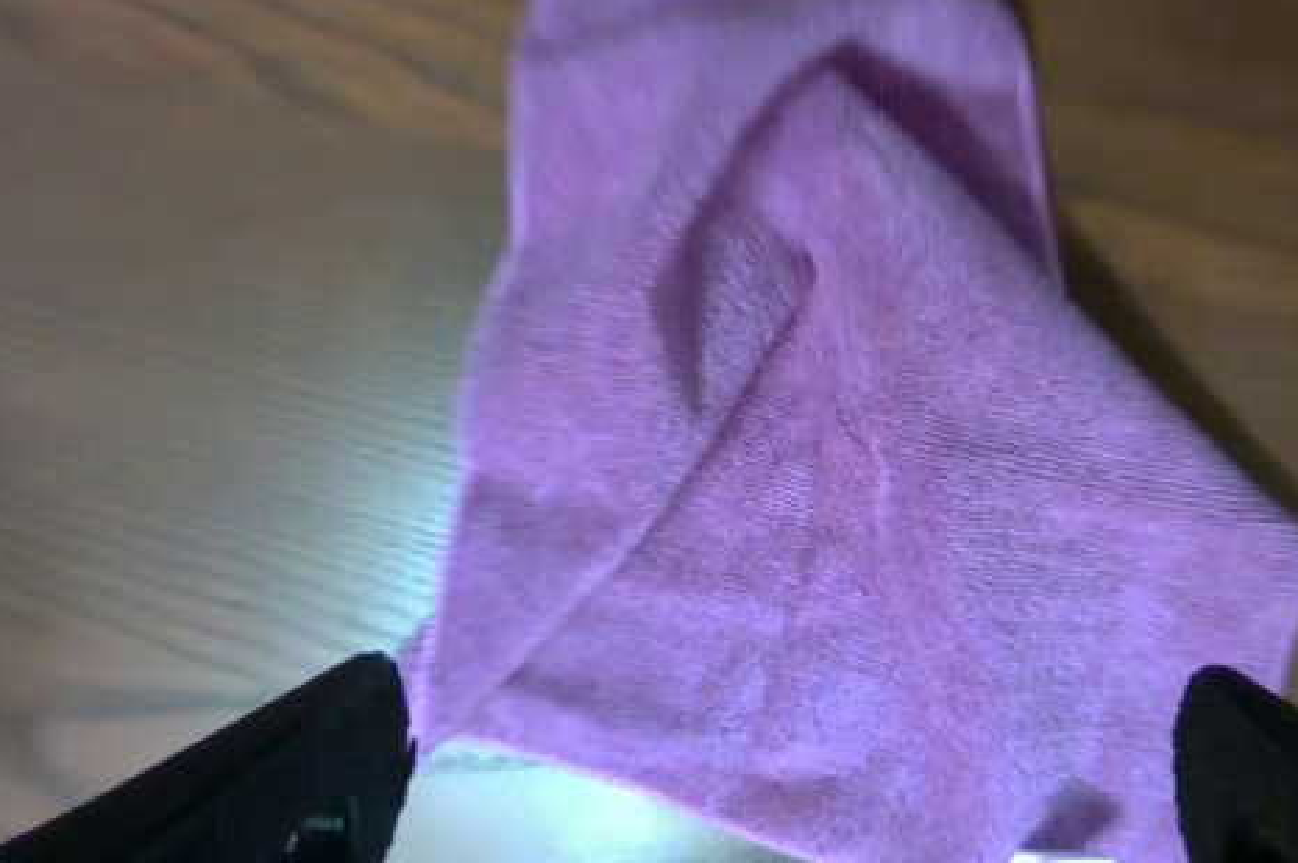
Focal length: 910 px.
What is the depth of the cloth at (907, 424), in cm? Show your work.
Real span ≈ 20.6 cm
Endpoints: (474, 341), (1256, 491)
Span in the image = √((1256 - 474)² + (491 - 341)²) = 796 px
Distance from the camera = focal length × real span / span in the image = 910 × 20.6 / 796 = 23.6 cm
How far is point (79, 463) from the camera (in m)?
0.280
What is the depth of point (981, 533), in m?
0.228
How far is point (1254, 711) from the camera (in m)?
0.082
